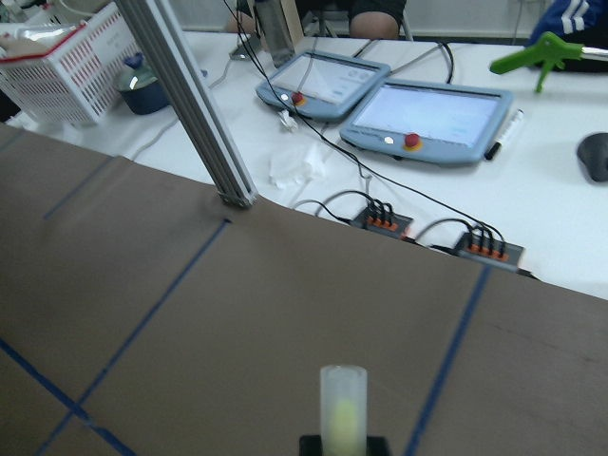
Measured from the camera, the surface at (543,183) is 0.733 metres away.
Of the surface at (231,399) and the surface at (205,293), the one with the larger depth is the surface at (205,293).
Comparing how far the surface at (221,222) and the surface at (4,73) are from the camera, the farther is the surface at (4,73).
